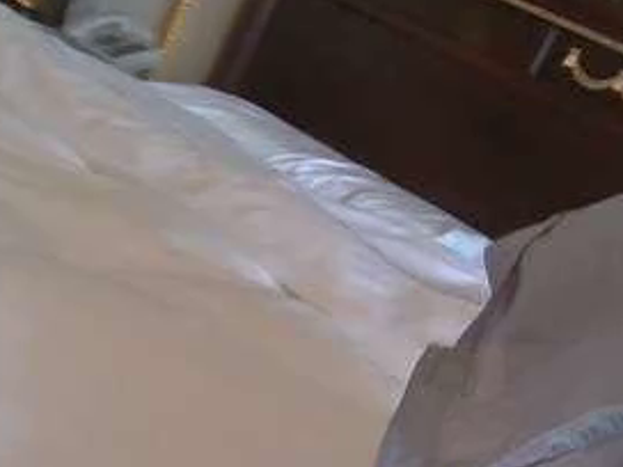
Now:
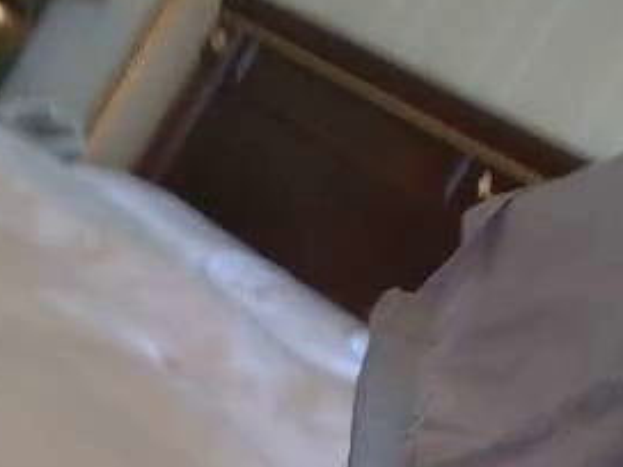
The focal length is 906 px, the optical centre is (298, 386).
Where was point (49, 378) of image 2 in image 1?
[188, 324]
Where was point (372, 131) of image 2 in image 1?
[449, 14]
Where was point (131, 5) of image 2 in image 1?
out of view
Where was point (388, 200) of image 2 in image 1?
[471, 85]
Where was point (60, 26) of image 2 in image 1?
out of view
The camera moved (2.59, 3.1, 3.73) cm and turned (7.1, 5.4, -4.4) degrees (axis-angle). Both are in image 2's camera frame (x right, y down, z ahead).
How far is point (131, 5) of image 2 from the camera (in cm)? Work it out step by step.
Match in image 1: out of view, so can't triangulate
Estimated depth ≈ 235.5 cm
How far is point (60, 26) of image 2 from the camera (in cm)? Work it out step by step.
Match in image 1: out of view, so can't triangulate
Estimated depth ≈ 244.7 cm
